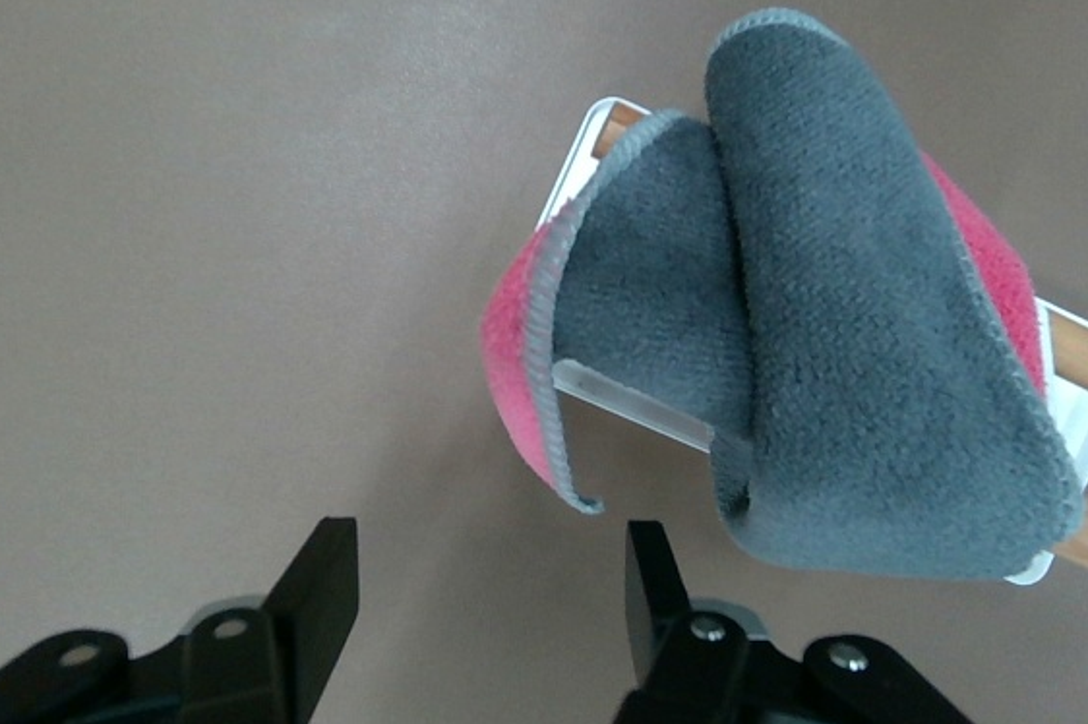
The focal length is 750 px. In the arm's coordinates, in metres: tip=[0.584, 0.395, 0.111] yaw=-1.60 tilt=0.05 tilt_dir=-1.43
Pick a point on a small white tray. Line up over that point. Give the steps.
Small white tray: pixel (1085, 417)
Spot straight below the gripper: (496, 414)
Error right in the image ≈ 0.231 m
Error up in the image ≈ -0.008 m
Image right, in the arm's axes = (cos(yaw), sin(yaw)) = (cos(-1.60), sin(-1.60)) = (-0.029, -1.000)
Image up, in the arm's axes = (-sin(yaw), cos(yaw)) = (1.000, -0.029)
Move = error right × image right + error up × image up = 0.231 × (-0.029, -1.000) + (-0.008) × (1.000, -0.029) = (-0.015, -0.231) m
Target = tip + move = (0.584, 0.395) + (-0.015, -0.231) = (0.569, 0.164) m
Length of the move = √((-0.015)² + (-0.231)²) = 0.231 m
Already lined up (within 0.02 m)? 0.231 ≥ 0.02, so no
